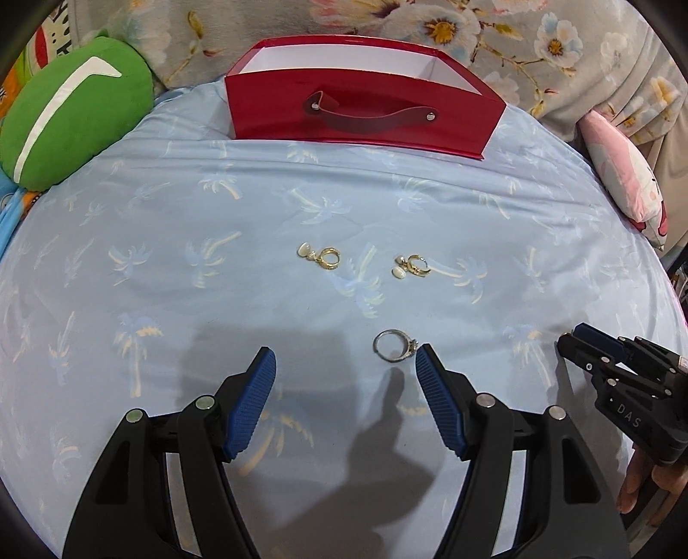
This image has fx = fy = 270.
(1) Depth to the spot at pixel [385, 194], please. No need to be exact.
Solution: About 0.22 m.
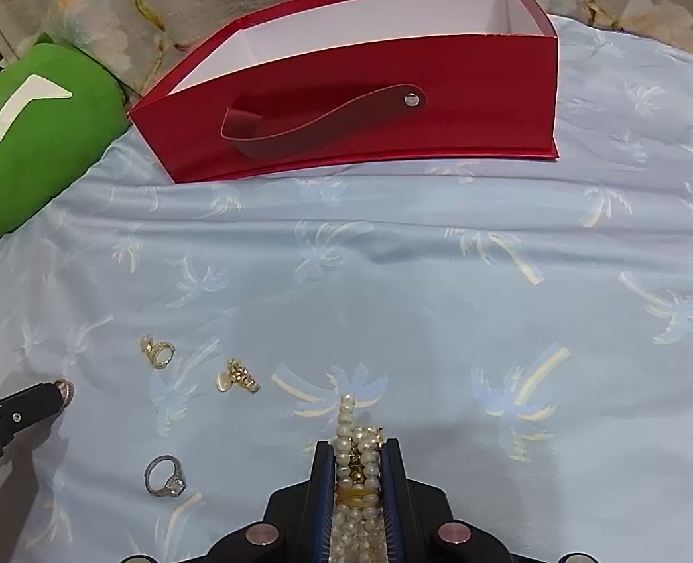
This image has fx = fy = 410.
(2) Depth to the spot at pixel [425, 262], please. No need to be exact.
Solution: About 0.20 m.
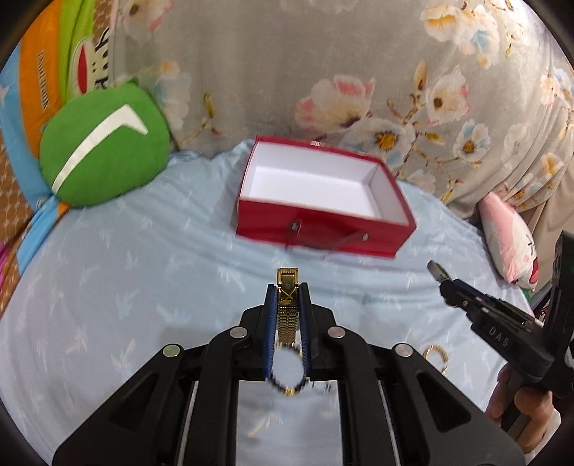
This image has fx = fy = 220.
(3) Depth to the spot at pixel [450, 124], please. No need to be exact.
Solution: About 0.44 m.
